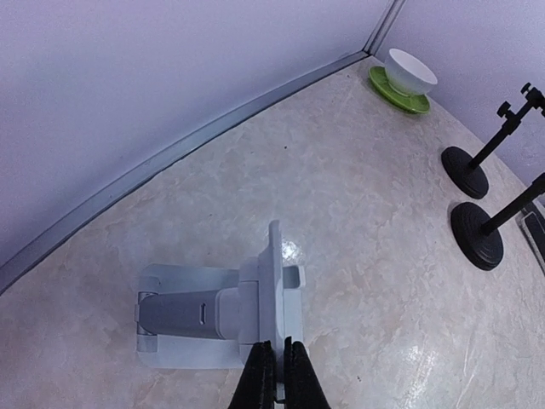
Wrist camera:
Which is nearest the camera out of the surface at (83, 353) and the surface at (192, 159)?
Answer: surface at (83, 353)
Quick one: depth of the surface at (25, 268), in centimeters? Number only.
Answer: 19.7
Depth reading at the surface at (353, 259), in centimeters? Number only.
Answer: 29.7
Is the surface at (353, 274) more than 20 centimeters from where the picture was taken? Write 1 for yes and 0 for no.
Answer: 1
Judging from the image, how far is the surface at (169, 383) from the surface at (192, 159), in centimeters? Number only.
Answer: 21.7
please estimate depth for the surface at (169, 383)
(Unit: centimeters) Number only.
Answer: 18.5
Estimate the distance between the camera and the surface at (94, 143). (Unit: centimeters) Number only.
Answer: 22.8
